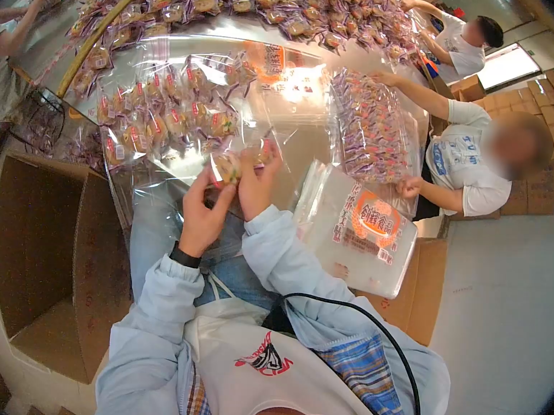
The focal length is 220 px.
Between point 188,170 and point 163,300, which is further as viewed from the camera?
point 188,170

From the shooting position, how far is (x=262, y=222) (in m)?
0.347

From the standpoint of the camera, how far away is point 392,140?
0.550 meters

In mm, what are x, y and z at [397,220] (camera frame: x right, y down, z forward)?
(344, 38, 567)

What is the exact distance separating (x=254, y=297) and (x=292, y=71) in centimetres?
57.9

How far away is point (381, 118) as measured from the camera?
54.2 cm

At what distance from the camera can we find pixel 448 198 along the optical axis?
0.599 metres

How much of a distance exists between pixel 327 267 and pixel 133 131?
49.5 centimetres

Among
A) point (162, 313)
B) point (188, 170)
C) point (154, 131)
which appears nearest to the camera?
point (162, 313)

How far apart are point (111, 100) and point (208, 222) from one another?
0.303m

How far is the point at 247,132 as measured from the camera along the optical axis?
464 mm

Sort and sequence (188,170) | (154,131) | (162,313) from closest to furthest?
(162,313), (154,131), (188,170)

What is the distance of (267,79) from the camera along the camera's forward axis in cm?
48.5

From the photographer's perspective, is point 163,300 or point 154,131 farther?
point 154,131

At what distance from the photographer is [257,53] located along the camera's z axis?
1.519 ft

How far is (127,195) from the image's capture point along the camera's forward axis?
12.69 inches

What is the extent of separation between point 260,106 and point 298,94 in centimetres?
11.7

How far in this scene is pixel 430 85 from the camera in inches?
34.90

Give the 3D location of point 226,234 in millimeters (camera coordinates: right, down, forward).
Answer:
(-121, 65, 522)

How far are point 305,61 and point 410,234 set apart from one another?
60.1 centimetres

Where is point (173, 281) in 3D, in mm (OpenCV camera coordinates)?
(-155, 111, 293)

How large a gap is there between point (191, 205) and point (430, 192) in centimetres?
69.5
